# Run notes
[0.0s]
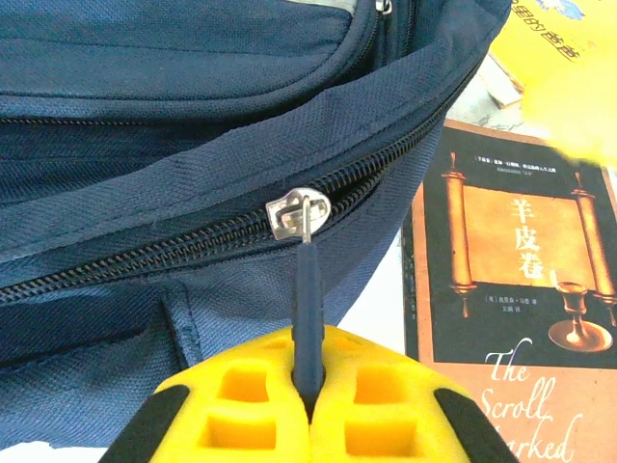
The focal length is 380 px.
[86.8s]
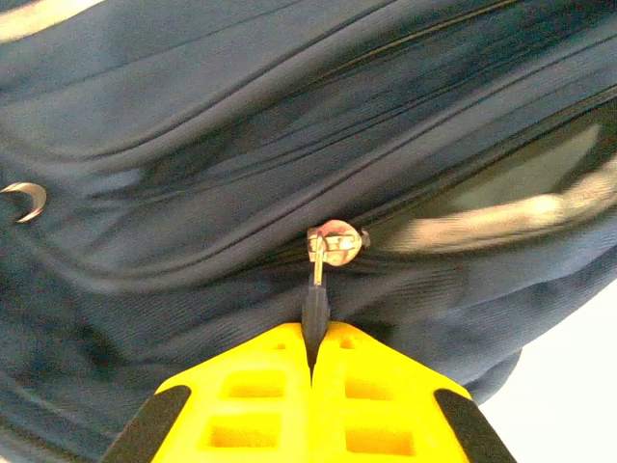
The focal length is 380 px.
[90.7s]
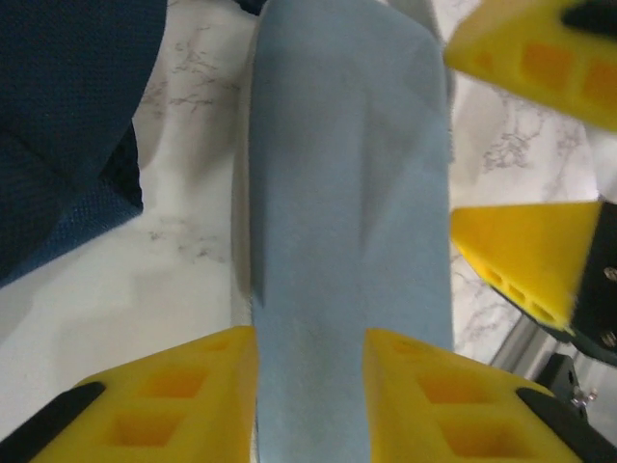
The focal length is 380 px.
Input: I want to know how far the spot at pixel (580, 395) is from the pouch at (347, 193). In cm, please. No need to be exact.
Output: ~30 centimeters
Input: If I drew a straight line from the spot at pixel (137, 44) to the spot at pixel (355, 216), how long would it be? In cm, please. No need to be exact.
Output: ~7 centimeters
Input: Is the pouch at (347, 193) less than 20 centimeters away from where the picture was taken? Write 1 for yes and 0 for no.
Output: 1
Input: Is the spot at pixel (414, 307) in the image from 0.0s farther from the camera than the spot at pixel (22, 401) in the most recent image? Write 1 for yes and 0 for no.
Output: 1
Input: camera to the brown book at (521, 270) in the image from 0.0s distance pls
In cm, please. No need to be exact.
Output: ~22 centimeters
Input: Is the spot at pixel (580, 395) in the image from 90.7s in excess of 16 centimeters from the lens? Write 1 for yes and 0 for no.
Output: 1
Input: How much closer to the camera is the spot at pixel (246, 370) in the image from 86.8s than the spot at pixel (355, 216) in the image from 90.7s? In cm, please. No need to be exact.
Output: 4 centimeters
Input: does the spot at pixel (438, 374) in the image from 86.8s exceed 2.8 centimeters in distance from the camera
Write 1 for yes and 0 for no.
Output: 1
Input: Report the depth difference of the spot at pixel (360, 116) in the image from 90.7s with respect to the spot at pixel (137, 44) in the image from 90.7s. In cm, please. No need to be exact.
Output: ~4 centimeters
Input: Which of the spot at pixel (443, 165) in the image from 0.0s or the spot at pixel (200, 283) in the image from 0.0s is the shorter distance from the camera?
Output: the spot at pixel (200, 283) in the image from 0.0s
